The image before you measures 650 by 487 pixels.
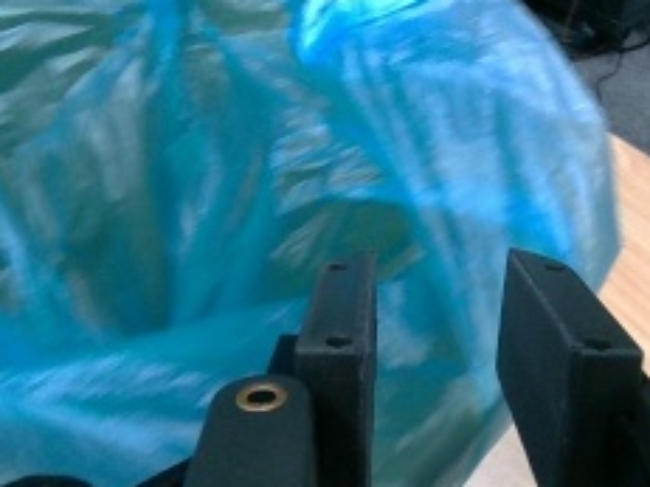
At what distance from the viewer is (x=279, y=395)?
6.8 cm

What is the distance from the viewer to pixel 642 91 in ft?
4.872

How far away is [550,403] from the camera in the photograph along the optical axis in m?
0.075

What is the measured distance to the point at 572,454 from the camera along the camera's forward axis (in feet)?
0.236

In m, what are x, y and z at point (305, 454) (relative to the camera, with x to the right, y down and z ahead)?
(-0.002, 0.021, 0.059)

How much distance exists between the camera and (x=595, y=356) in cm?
6.8

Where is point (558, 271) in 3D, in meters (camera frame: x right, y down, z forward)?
(0.036, 0.004, 0.092)

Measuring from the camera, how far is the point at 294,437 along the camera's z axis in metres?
0.061

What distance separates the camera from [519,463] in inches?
11.91

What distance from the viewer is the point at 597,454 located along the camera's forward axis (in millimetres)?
71

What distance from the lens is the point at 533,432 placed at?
0.082 metres

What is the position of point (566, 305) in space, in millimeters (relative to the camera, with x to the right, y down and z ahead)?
(33, 8, 80)
